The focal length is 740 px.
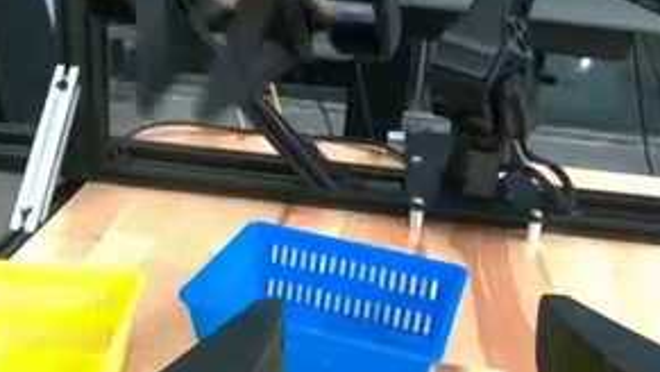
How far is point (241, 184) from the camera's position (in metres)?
0.69

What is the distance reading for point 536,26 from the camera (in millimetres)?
999

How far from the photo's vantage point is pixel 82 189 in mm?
685

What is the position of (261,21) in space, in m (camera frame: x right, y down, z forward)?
(-0.032, -0.079, 0.356)

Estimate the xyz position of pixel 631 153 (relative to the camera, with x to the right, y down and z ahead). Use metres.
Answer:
(1.350, -0.146, 3.248)

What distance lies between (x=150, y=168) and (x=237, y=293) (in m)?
0.26

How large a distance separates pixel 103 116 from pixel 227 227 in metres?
0.16

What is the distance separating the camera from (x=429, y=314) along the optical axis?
486 millimetres

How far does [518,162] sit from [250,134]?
30.4 centimetres

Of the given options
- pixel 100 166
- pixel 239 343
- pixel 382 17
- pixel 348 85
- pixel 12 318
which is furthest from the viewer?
pixel 348 85

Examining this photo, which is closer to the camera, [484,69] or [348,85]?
[484,69]

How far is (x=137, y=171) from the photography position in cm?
70.2

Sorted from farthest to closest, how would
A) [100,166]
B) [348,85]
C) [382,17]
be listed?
[348,85]
[100,166]
[382,17]

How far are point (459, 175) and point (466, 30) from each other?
0.449 ft

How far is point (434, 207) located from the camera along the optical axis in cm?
66.4

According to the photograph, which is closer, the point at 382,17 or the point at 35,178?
the point at 382,17

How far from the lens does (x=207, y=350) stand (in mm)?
85

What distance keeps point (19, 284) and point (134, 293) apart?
0.249ft

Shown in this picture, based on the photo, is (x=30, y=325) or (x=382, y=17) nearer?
(x=382, y=17)

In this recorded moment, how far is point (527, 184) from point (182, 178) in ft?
1.07

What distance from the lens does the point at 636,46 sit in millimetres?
1001

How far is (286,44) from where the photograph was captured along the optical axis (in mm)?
364

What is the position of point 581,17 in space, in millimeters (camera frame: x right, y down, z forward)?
(354, -237, 1027)
